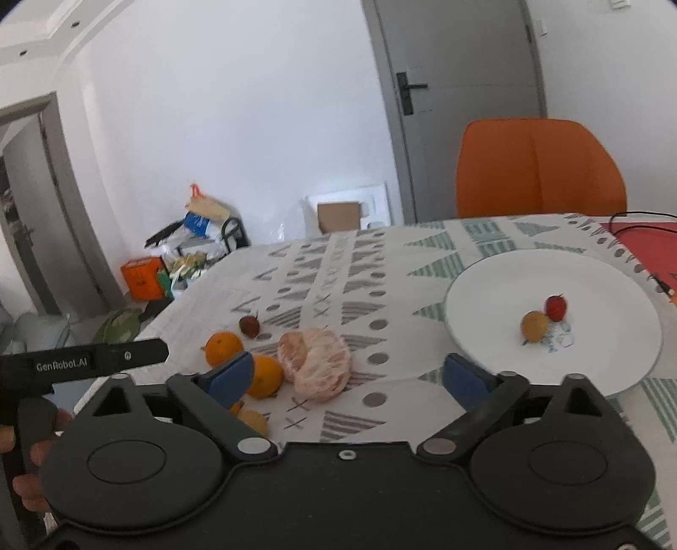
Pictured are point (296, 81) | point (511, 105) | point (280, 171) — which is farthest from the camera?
point (280, 171)

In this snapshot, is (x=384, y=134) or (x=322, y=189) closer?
(x=384, y=134)

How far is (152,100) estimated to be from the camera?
157.3 centimetres

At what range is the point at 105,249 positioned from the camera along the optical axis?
2.08 metres

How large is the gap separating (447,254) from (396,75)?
1.40m

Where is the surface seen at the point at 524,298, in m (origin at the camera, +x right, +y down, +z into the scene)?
(0.177, 0.018, 0.284)

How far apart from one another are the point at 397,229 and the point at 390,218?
1.27 meters

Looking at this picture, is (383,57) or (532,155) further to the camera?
(383,57)

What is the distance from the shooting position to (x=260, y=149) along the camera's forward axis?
1.69 meters

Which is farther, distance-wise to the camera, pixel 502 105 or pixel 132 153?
pixel 132 153

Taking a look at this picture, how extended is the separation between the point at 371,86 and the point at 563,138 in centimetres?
111.6

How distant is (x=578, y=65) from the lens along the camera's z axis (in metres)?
0.81

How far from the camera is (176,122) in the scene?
64.83 inches

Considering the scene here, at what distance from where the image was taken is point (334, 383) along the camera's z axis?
24.0 cm

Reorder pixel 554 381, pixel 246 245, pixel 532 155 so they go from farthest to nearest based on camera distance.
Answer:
pixel 246 245
pixel 532 155
pixel 554 381

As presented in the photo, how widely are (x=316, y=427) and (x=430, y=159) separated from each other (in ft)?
5.25

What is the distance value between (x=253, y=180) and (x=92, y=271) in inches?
71.14

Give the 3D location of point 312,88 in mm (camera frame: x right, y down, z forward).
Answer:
(-190, -1028, 1467)

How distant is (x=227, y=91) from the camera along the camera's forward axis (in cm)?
151.8

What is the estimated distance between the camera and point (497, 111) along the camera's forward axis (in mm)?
1350

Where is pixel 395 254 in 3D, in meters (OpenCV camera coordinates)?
(0.067, -0.037, 0.443)

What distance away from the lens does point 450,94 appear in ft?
4.46

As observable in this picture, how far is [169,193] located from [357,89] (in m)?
1.44
